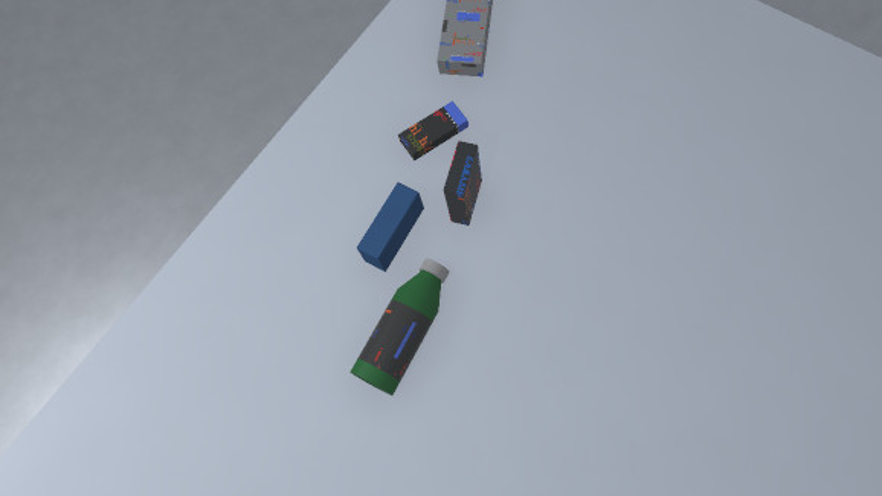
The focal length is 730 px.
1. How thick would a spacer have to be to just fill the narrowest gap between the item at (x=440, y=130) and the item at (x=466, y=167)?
5.2 centimetres
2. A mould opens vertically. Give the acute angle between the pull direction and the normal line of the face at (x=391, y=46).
0°
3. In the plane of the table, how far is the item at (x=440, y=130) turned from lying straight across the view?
33°
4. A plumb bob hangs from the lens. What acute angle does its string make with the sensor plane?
70°
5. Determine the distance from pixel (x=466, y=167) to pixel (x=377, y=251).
13.0 centimetres
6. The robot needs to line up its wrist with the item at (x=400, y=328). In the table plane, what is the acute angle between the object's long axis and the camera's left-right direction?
62°
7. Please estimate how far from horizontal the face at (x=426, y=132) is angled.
0°
